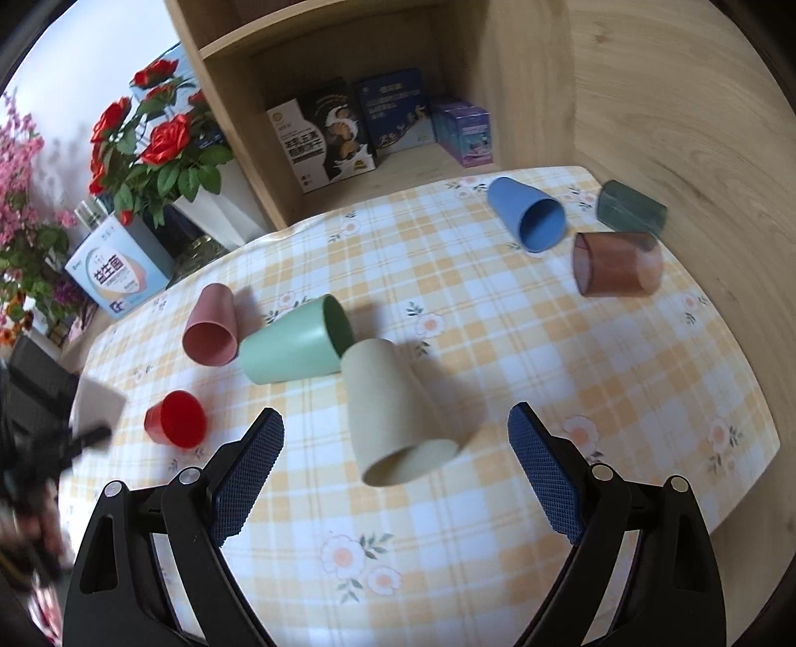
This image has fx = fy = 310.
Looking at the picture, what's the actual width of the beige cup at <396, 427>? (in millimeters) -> 62
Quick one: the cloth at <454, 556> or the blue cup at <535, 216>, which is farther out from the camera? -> blue cup
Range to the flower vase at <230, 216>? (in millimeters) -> 441
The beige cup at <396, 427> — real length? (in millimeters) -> 117
